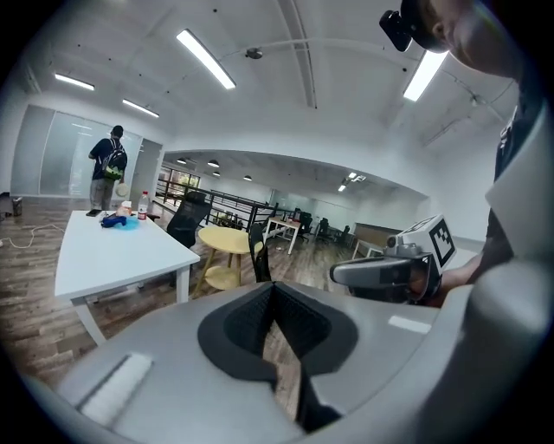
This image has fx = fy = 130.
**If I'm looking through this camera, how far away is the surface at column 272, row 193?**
587.7 cm

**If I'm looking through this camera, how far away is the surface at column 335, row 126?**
220.2 cm

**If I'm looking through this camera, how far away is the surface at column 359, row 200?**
522.3 cm

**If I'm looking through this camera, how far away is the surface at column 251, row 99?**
264.4 cm

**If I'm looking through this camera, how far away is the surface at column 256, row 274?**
93.6 cm

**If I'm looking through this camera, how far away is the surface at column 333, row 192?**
557.3 cm

